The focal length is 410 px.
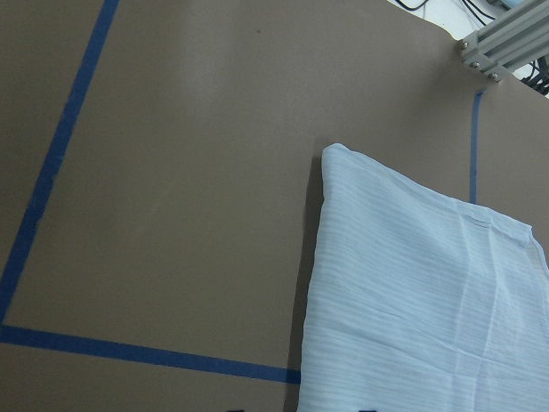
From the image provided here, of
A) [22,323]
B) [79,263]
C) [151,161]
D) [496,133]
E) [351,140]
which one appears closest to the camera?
[22,323]

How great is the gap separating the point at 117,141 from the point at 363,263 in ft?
0.741

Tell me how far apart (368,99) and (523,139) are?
0.796 feet

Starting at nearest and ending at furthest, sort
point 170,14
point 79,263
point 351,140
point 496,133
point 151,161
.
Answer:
point 79,263 < point 151,161 < point 170,14 < point 351,140 < point 496,133

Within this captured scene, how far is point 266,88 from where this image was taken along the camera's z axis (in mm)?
366

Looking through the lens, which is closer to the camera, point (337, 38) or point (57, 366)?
point (57, 366)

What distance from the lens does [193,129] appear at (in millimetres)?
327

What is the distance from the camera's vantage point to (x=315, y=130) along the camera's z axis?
0.381 metres

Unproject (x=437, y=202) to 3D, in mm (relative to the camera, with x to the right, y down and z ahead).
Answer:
(169, -4, 429)

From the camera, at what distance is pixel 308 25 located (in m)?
0.404

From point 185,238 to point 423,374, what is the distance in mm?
244

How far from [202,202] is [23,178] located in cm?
11.9

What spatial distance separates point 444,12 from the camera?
68.2cm

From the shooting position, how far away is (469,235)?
1.434ft

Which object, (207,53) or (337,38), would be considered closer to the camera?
(207,53)

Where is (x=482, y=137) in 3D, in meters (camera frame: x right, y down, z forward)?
(0.244, -0.080, 0.485)

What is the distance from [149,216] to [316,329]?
0.511 ft

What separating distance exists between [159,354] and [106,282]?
0.061 m

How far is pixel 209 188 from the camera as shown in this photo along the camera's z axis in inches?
12.68

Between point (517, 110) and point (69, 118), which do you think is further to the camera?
point (517, 110)

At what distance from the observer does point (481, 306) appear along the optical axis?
42.2cm

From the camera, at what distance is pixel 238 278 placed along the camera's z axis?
316 mm

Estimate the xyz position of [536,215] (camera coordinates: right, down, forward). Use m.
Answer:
(0.318, 0.012, 0.500)
